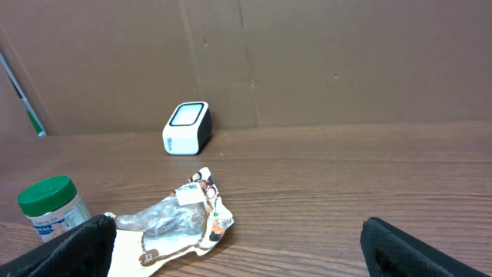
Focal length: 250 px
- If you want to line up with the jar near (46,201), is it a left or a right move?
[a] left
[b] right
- a
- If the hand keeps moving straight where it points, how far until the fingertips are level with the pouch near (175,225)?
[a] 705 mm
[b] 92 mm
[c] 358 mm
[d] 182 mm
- d
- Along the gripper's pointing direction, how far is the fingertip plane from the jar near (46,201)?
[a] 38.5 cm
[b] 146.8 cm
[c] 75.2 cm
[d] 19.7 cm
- d
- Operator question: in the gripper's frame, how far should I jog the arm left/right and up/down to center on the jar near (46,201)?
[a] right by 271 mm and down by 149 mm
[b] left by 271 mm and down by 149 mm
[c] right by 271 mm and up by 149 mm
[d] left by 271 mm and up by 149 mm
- b
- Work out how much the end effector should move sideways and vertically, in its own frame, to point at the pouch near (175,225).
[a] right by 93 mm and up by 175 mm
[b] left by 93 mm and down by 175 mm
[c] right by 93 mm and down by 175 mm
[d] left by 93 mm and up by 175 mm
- b
